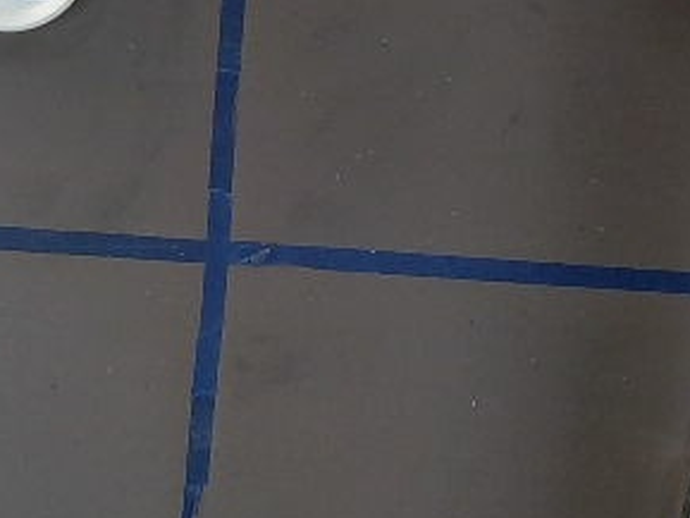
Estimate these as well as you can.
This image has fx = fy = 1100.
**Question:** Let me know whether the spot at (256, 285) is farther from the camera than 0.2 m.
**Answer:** yes

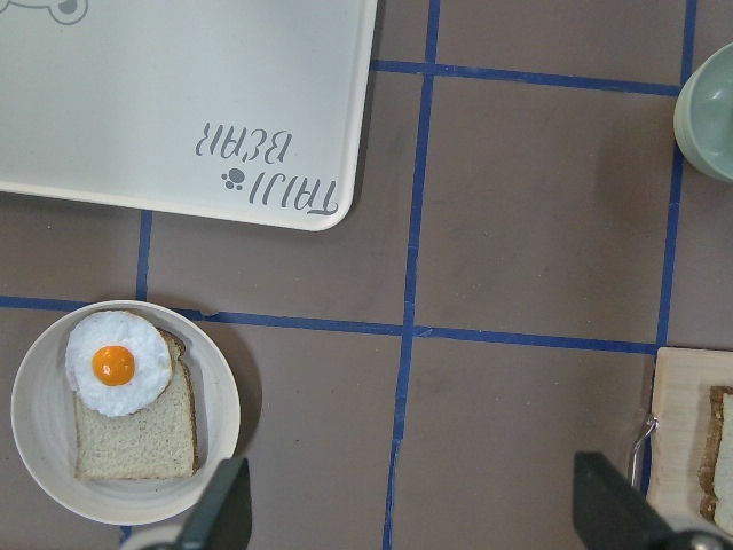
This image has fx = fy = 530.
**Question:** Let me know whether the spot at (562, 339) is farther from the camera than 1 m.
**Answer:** no

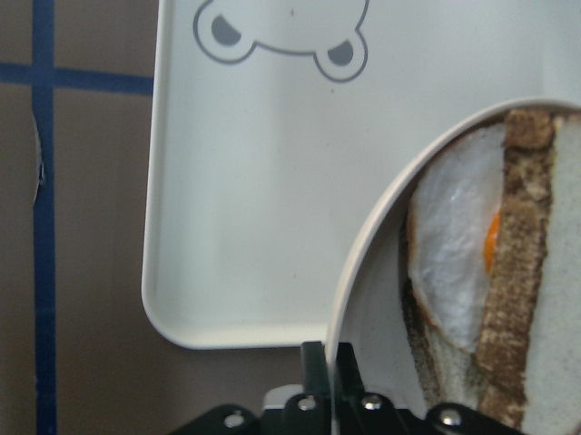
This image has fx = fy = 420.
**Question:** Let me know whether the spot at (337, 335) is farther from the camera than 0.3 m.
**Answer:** no

